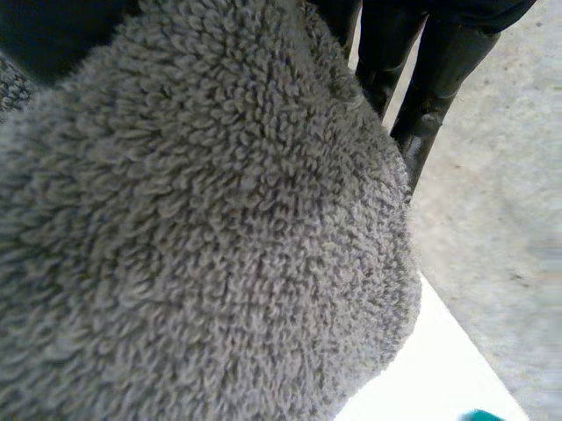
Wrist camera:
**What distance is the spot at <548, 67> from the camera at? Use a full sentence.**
The picture puts the spot at <548, 67> at a depth of 462 mm.

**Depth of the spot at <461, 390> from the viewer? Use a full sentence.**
From where the picture was taken, the spot at <461, 390> is about 346 mm away.

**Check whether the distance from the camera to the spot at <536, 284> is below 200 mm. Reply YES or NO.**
NO

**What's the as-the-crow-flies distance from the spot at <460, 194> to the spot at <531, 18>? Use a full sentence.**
The 3D distance between the spot at <460, 194> and the spot at <531, 18> comes to 253 mm.

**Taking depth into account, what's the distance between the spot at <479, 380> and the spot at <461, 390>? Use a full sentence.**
The spot at <479, 380> and the spot at <461, 390> sit about 102 mm from each other.

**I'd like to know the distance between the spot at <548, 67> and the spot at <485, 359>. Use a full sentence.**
The spot at <548, 67> and the spot at <485, 359> are 424 mm apart.

